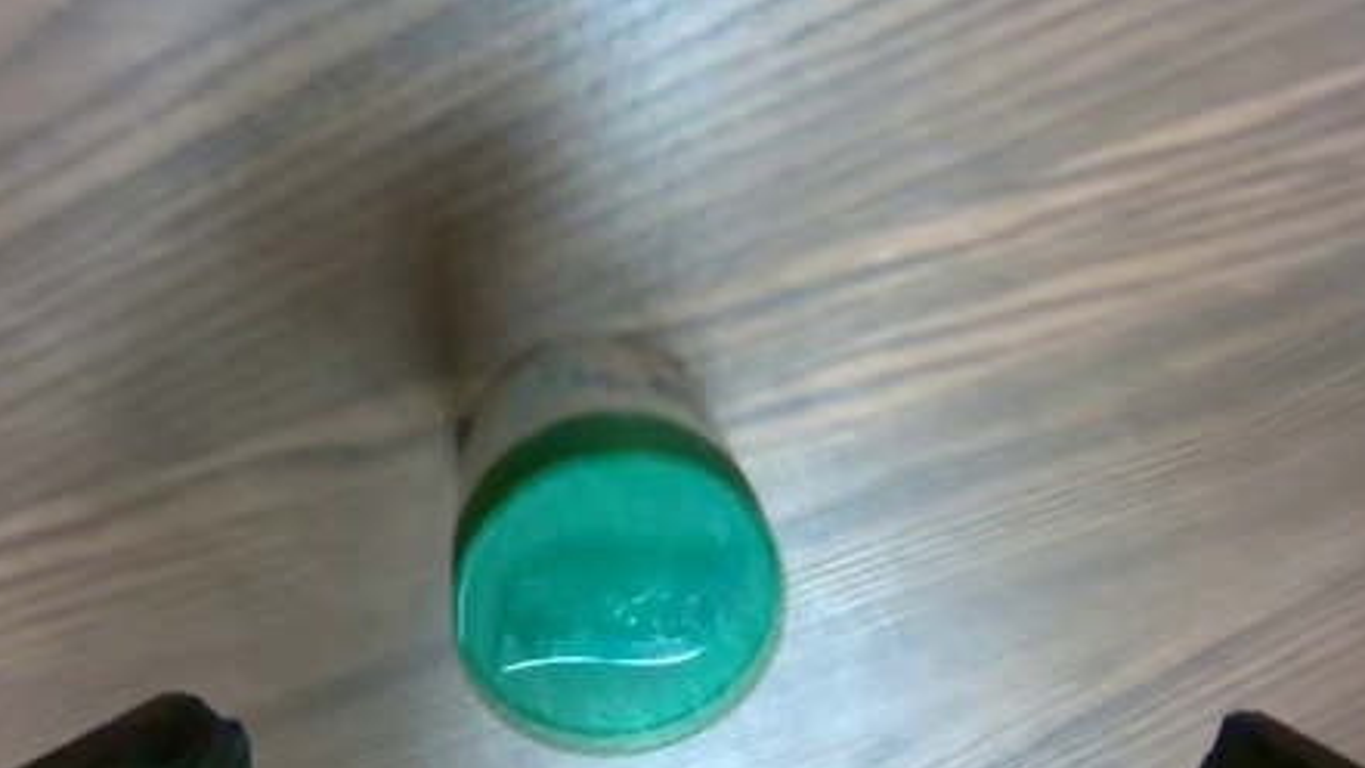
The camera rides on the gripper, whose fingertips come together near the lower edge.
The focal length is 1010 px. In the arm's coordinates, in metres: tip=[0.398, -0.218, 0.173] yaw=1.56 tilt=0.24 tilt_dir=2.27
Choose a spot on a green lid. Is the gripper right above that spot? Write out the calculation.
Green lid: pixel (620, 568)
Going straight down, the gripper lands at: (606, 418)
Error right in the picture: about 0.001 m
Error up in the picture: about -0.028 m
Picture right, in the arm's axes = (cos(yaw), sin(yaw)) = (cos(1.56), sin(1.56)) = (0.011, 1.000)
Picture up, in the arm's axes = (-sin(yaw), cos(yaw)) = (-1.000, 0.011)
Move = error right * picture right + error up * picture up = 0.001 * (0.011, 1.000) + (-0.028) * (-1.000, 0.011) = (0.028, 0.001) m
Goal = tip + move = (0.398, -0.218) + (0.028, 0.001) = (0.426, -0.217) m
Length of the move = sqrt(0.028^2 + 0.001^2) = 0.028 m
Lined up (within 0.02 m)? 0.028 >= 0.02, so no
